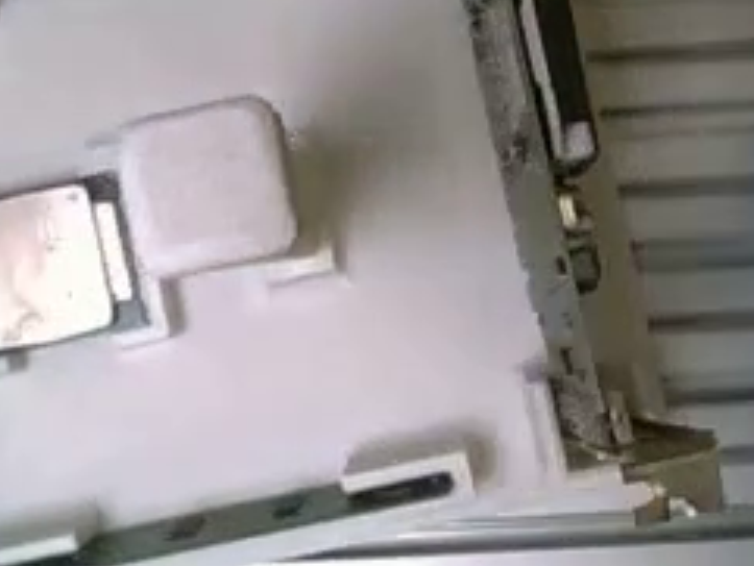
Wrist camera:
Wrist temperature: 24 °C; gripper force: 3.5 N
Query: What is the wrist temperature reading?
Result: The wrist temperature is 24 °C.
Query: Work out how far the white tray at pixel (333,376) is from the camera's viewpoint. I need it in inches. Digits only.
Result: 14.1
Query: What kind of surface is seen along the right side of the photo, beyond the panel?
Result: A grey, ridged surface.
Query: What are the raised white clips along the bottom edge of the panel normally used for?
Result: Holding a part in place.
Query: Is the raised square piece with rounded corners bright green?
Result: No, it's whitish.
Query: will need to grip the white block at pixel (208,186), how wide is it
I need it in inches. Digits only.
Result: 1.2
